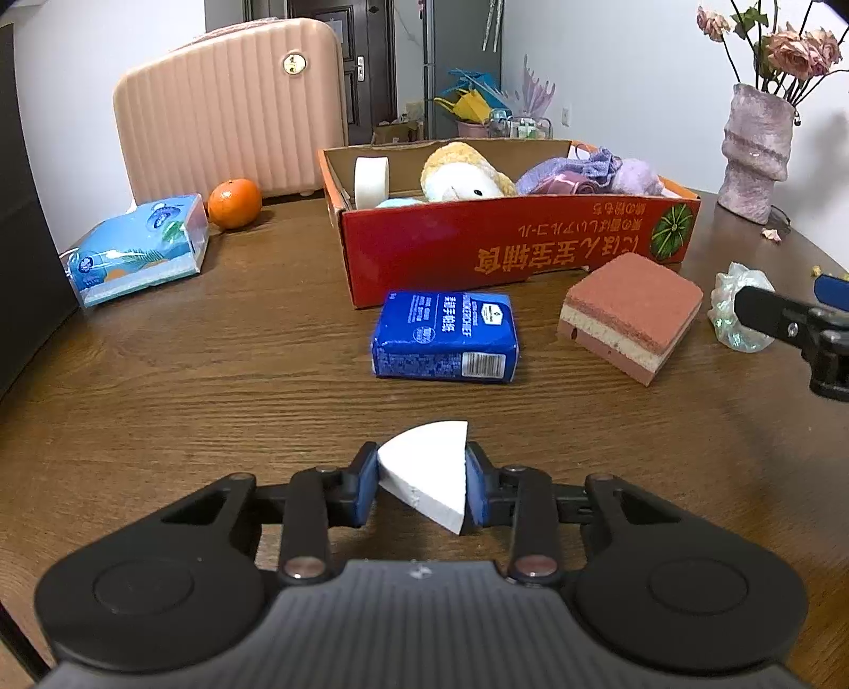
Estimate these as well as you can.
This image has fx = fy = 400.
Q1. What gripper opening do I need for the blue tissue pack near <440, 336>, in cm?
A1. 7.3 centimeters.

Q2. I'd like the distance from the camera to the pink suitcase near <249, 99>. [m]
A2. 0.360 meters.

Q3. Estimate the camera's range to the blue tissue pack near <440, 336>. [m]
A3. 0.200 meters.

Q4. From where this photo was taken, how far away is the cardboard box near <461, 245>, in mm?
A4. 253 millimeters.

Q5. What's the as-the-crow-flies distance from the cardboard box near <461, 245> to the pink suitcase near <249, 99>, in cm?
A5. 33.7 centimeters.

